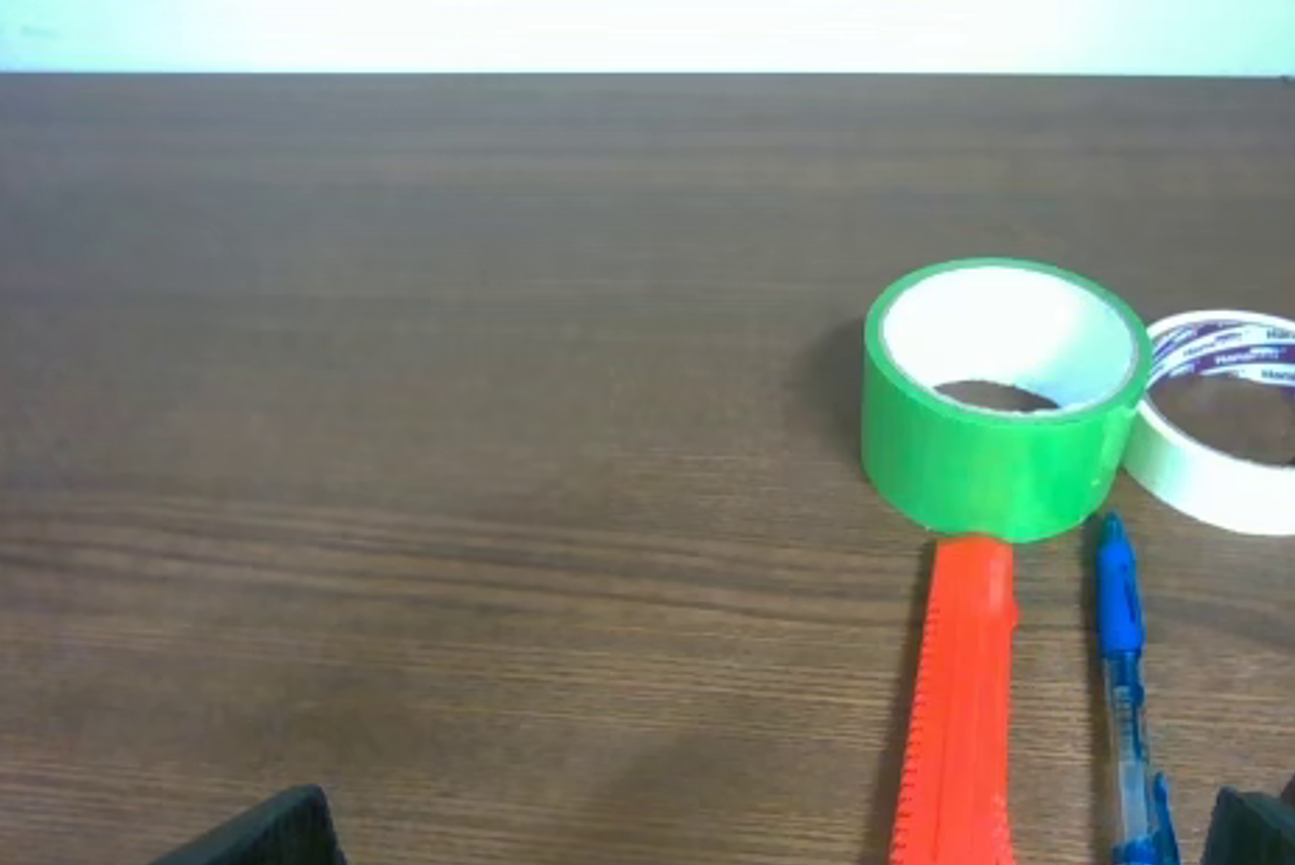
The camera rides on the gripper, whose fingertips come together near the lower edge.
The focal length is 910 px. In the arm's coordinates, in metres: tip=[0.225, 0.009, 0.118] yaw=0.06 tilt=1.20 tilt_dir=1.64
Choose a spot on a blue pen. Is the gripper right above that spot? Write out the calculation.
Blue pen: pixel (1145, 855)
Spot straight below the gripper: below the image
Offset right in the image ~ 0.084 m
Offset up in the image ~ 0.049 m
Image right, in the arm's axes = (cos(yaw), sin(yaw)) = (cos(0.06), sin(0.06)) = (0.998, 0.060)
Image up, in the arm's axes = (-sin(yaw), cos(yaw)) = (-0.060, 0.998)
Move = offset right * image right + offset up * image up = 0.084 * (0.998, 0.060) + 0.049 * (-0.060, 0.998) = (0.081, 0.054) m
Goal = tip + move = (0.225, 0.009) + (0.081, 0.054) = (0.306, 0.063) m
Length of the move = sqrt(0.081**2 + 0.054**2) = 0.097 m
Lined up (within 0.02 m)? 0.097 >= 0.02, so no
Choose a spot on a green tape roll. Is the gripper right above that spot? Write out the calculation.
Green tape roll: pixel (997, 474)
Spot straight below the gripper: below the image
Offset right in the image ~ 0.061 m
Offset up in the image ~ 0.155 m
Image right, in the arm's axes = (cos(yaw), sin(yaw)) = (cos(0.06), sin(0.06)) = (0.998, 0.060)
Image up, in the arm's axes = (-sin(yaw), cos(yaw)) = (-0.060, 0.998)
Move = offset right * image right + offset up * image up = 0.061 * (0.998, 0.060) + 0.155 * (-0.060, 0.998) = (0.052, 0.158) m
Goal = tip + move = (0.225, 0.009) + (0.052, 0.158) = (0.277, 0.167) m
Length of the move = sqrt(0.052**2 + 0.158**2) = 0.166 m
Lined up (within 0.02 m)? 0.166 >= 0.02, so no
